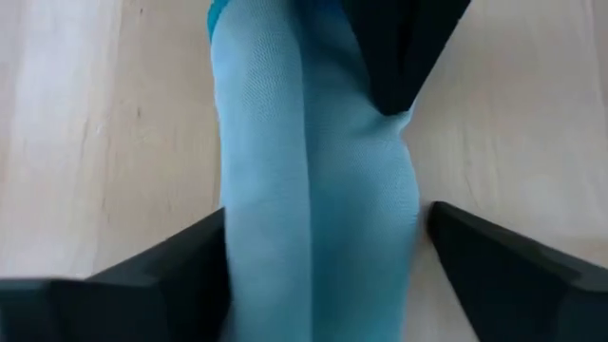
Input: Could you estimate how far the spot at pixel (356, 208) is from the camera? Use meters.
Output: 0.093 m.
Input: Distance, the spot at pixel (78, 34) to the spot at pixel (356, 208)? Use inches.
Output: 5.1 in.
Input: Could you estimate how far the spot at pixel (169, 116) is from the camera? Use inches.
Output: 4.5 in.
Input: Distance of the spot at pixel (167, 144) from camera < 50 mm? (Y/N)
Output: N.
